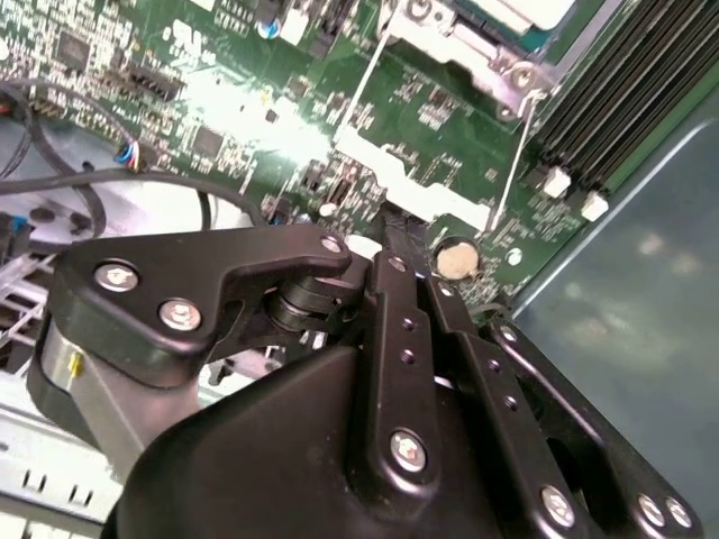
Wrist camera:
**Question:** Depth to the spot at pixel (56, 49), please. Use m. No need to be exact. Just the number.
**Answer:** 0.17

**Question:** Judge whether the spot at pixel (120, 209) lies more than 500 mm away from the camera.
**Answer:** No.

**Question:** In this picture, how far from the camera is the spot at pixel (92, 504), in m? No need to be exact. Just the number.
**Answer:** 0.19

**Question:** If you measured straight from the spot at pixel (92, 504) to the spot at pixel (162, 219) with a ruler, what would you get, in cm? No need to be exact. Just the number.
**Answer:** 13

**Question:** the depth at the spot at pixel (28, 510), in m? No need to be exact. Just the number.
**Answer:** 0.19

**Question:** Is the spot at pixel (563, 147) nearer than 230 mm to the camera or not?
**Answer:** Yes.

